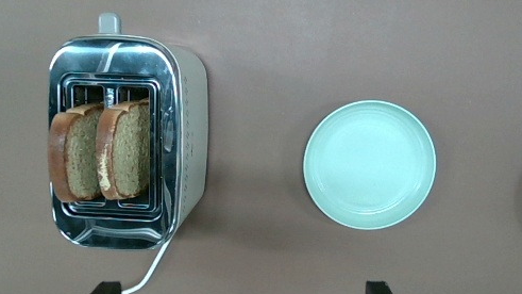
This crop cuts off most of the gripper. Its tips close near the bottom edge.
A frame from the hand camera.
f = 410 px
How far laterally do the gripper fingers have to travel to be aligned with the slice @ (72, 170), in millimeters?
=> 202 to the left
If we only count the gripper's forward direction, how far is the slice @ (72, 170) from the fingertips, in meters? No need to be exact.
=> 0.27
